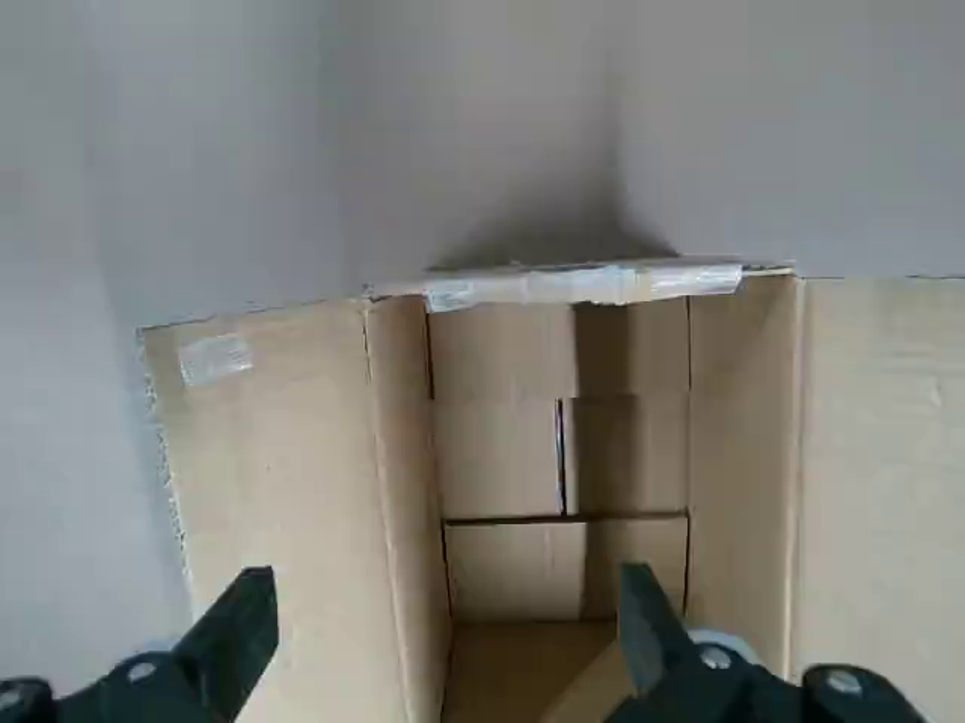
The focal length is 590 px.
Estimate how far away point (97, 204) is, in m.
0.503
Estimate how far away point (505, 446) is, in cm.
53.5
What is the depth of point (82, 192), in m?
0.501
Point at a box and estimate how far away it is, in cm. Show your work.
Position in the image: (317, 420)
Edge pixels: (185, 541), (797, 456)
Size in the image = √((797 - 185)² + (541 - 456)²) = 618 px
Physical size ≈ 31.1 cm
Depth = focal length × physical size / size in the image = 590 × 31.1 / 618 = 29.7 cm
